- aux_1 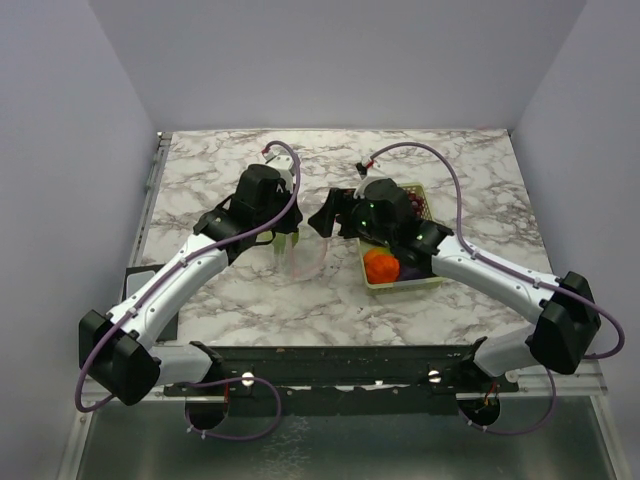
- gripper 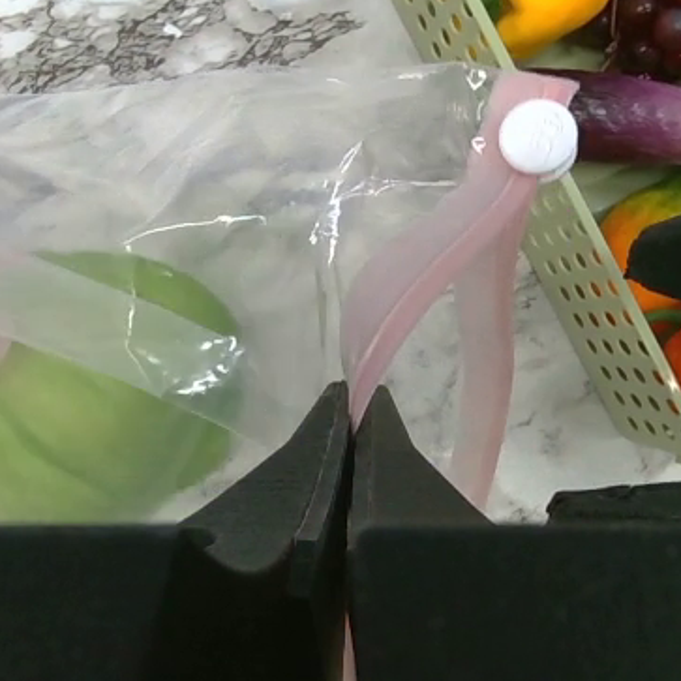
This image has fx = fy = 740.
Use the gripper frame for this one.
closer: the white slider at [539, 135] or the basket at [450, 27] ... The white slider.
